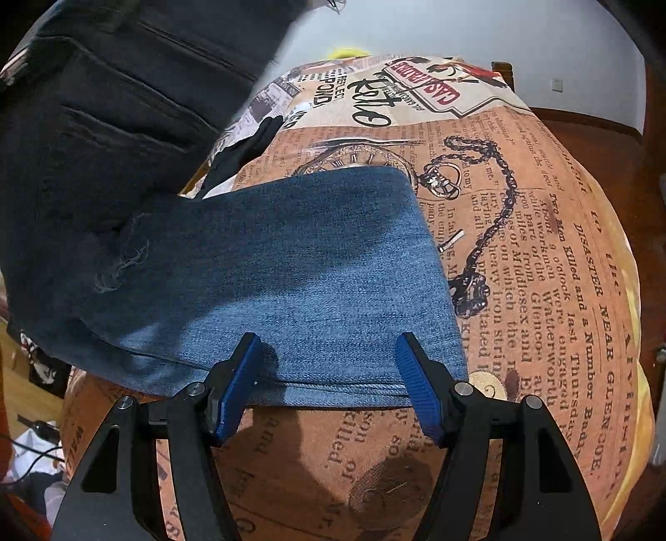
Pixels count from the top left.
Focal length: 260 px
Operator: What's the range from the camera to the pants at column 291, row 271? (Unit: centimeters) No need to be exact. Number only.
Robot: 15
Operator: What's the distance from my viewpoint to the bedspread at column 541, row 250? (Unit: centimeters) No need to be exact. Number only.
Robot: 13
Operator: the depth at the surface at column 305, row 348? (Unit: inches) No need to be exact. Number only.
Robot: 5
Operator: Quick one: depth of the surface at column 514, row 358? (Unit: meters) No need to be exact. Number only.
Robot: 0.10
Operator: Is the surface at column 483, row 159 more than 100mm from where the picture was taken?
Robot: yes
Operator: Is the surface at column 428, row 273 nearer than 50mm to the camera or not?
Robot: no
